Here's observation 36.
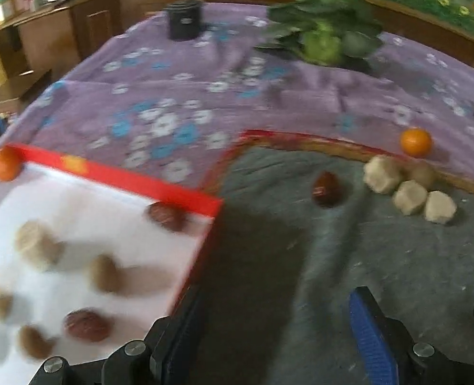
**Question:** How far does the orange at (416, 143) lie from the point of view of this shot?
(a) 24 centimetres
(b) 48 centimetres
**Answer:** a

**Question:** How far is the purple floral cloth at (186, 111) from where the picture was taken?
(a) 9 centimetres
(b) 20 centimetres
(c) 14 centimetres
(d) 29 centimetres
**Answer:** d

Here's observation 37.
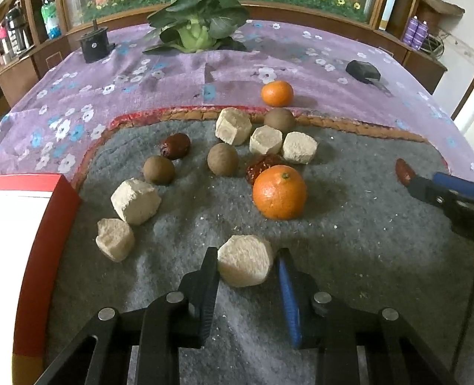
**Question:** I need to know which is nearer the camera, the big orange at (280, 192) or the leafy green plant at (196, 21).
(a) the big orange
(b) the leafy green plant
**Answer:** a

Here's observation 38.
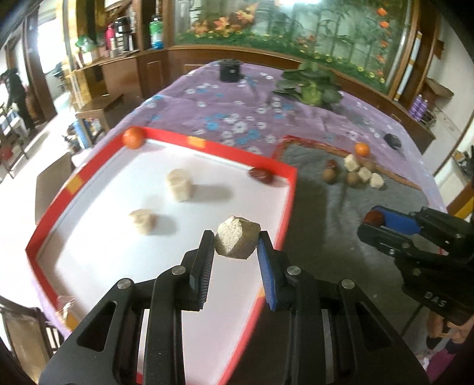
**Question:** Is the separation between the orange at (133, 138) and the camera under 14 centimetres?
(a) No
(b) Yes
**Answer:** a

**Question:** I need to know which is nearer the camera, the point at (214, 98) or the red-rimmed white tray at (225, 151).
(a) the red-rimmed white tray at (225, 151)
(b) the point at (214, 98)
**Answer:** a

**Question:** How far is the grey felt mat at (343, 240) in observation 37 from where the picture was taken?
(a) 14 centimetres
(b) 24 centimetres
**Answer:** a

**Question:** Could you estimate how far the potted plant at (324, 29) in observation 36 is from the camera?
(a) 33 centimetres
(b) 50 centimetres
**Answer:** a

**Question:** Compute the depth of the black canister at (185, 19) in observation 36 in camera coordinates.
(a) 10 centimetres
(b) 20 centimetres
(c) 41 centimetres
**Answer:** c

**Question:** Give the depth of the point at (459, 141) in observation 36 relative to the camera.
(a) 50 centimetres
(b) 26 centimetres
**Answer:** b

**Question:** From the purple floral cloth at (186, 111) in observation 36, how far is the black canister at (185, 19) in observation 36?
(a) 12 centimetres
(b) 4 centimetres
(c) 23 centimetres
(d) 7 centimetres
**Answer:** c

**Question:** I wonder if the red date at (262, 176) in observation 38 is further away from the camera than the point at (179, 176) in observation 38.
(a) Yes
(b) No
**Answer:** a

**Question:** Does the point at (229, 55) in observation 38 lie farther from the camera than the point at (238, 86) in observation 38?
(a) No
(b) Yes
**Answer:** b

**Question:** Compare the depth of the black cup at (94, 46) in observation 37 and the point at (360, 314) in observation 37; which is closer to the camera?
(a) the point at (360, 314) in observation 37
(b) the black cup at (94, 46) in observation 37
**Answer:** a

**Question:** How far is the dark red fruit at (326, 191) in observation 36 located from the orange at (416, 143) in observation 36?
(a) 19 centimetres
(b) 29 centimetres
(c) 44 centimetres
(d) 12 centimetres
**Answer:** d

